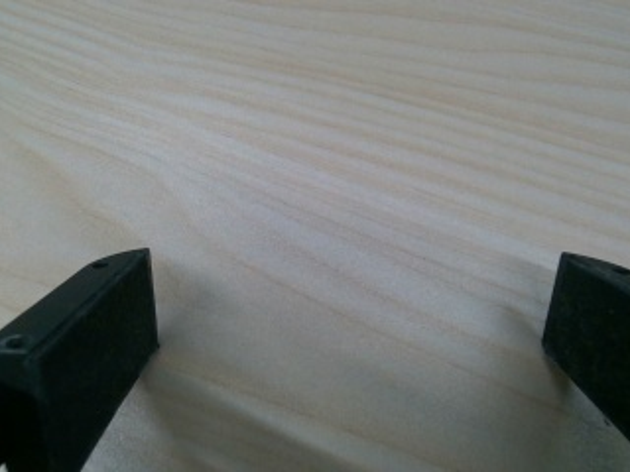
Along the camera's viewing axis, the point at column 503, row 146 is 4.9 in out.
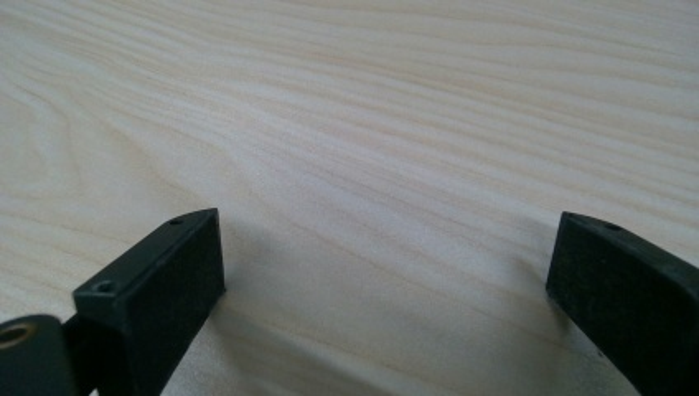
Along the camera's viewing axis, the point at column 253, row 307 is 3.7 in out.
